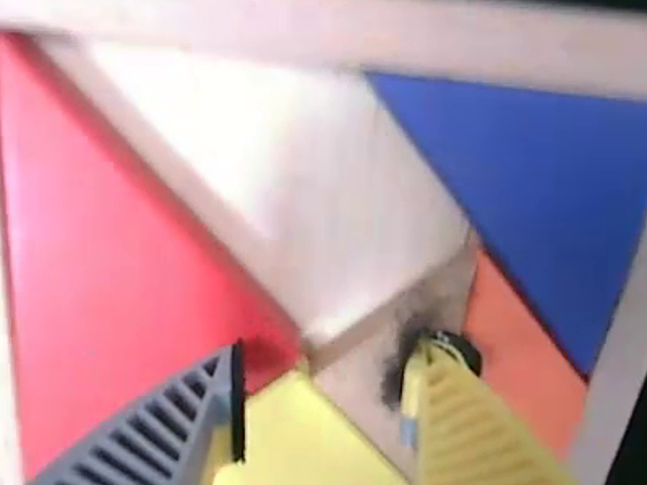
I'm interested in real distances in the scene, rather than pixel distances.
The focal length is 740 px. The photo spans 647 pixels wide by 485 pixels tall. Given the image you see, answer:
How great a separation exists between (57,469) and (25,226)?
0.129 feet

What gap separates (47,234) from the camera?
0.368 ft

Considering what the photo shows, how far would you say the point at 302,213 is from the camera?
0.386ft

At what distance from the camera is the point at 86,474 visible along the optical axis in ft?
0.30

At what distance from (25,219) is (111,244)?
13mm

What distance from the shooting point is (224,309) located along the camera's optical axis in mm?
119

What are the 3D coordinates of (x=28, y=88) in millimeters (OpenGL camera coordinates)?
(-42, 22, -102)

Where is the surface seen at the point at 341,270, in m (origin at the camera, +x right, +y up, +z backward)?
(0.003, -0.005, -0.123)

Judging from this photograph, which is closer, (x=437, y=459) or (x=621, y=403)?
(x=437, y=459)

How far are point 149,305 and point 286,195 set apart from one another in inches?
1.13

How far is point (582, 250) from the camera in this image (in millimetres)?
120

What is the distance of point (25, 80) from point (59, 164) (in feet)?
0.04

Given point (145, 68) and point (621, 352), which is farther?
point (621, 352)

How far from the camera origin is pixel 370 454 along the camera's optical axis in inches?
5.32

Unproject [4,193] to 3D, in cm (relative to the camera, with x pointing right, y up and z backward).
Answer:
(-4.9, 0.7, -11.0)

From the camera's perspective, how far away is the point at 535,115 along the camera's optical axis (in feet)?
0.36

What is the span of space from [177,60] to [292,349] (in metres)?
0.05

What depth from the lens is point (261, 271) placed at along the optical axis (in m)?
0.12

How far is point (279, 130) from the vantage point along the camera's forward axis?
0.11 m

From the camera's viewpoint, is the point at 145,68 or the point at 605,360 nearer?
the point at 145,68

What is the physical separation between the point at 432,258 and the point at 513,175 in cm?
1.9
